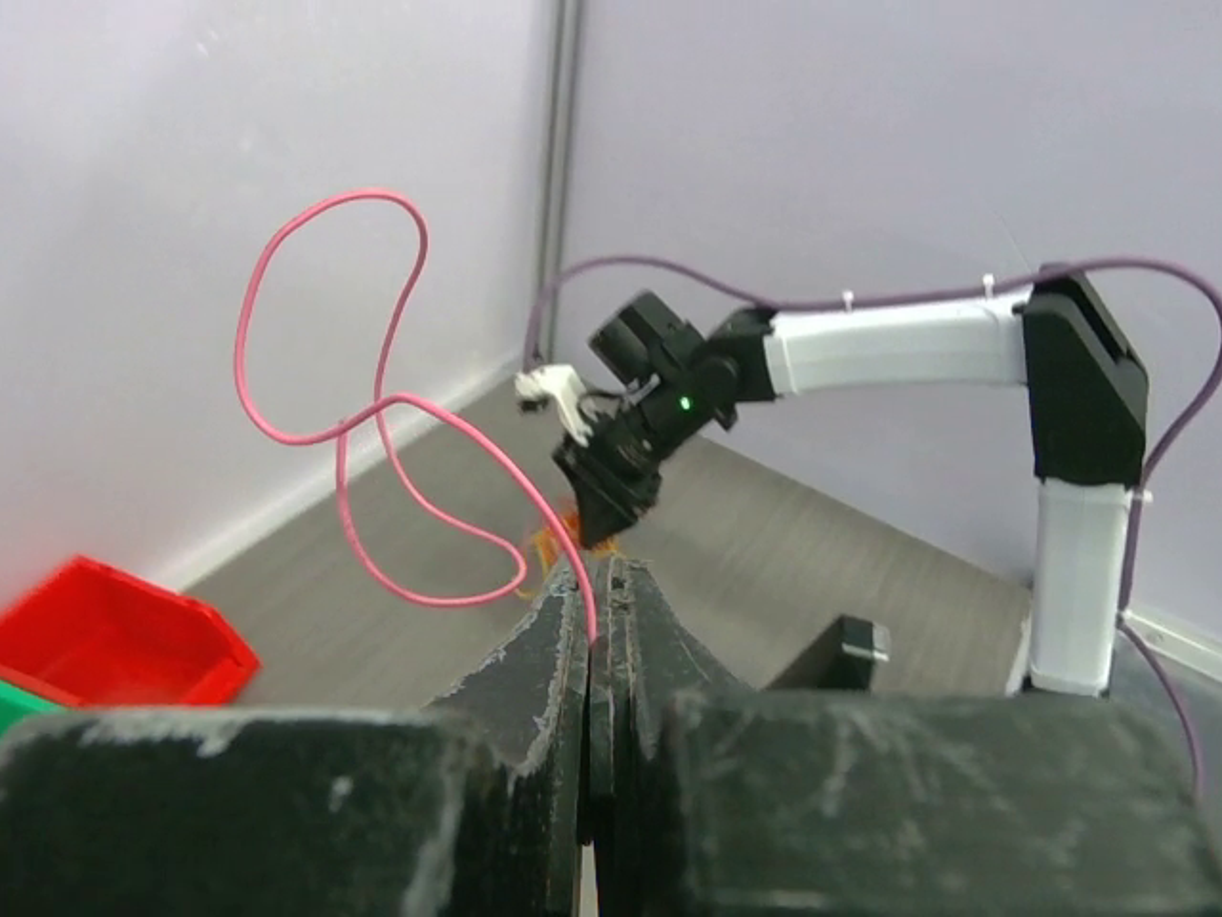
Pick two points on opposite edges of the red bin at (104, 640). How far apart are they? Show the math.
Real size: about 19.3 cm
Opposite edges: (12, 606), (236, 695)
Size in the image = sqrt((236 - 12)^2 + (695 - 606)^2) = 241 px
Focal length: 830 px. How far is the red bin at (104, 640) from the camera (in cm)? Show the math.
Distance = focal length * real size / size in the image = 830 * 19.3 / 241 = 66.5 cm
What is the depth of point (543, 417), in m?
1.08
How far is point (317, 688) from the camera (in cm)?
72.8
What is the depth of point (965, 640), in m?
0.86
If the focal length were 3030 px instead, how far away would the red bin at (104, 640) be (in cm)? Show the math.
Distance = focal length * real size / size in the image = 3030 * 19.3 / 241 = 242.7 cm
